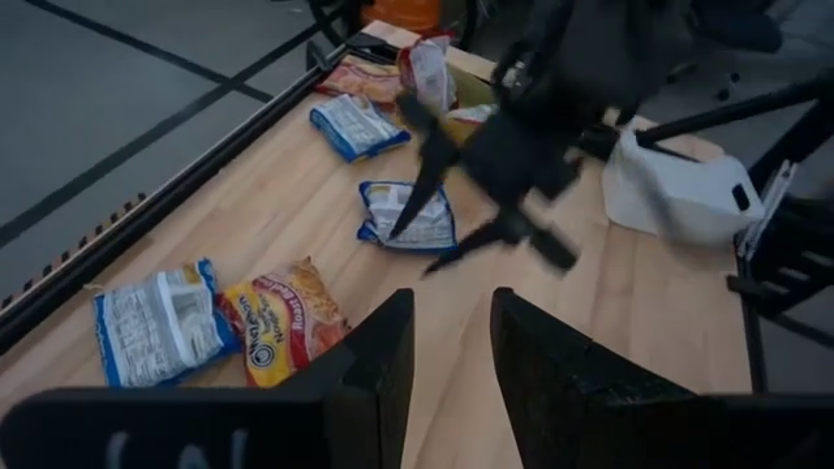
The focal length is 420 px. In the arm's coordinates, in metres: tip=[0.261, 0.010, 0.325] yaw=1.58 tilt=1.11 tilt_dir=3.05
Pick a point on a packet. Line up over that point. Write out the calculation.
Packet: at (163, 332)
Going straight down, the gripper lands: below the image
Error right in the image ~ -0.195 m
Error up in the image ~ 0.141 m
Image right, in the arm's axes = (cos(yaw), sin(yaw)) = (cos(1.58), sin(1.58)) = (-0.009, 1.000)
Image up, in the arm's axes = (-sin(yaw), cos(yaw)) = (-1.000, -0.009)
Move = error right * image right + error up * image up = -0.195 * (-0.009, 1.000) + 0.141 * (-1.000, -0.009) = (-0.139, -0.196) m
Goal = tip + move = (0.261, 0.010) + (-0.139, -0.196) = (0.122, -0.186) m
Distance to move = sqrt((-0.139)**2 + (-0.196)**2) = 0.240 m
Already lined up (within 0.02 m)? 0.240 >= 0.02, so no
